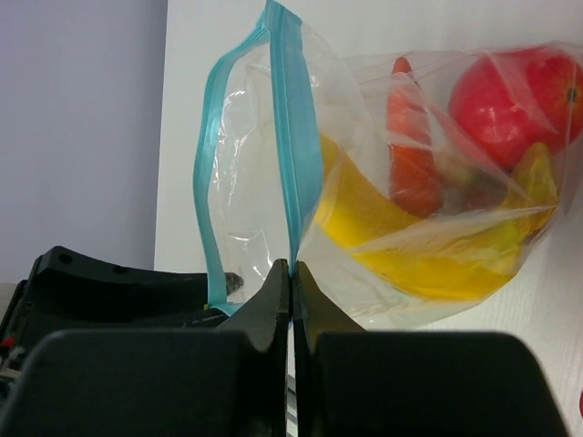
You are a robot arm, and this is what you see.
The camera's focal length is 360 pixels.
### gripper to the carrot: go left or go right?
Right for the carrot.

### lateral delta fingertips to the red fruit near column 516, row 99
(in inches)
Looks like 5.9 inches to the right.

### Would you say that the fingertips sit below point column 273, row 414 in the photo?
No.

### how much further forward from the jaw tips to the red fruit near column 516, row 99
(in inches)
Close to 5.2 inches.

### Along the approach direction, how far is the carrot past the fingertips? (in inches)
It's 4.7 inches.

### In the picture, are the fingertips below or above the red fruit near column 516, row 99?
The fingertips appear below the red fruit near column 516, row 99 in the picture.

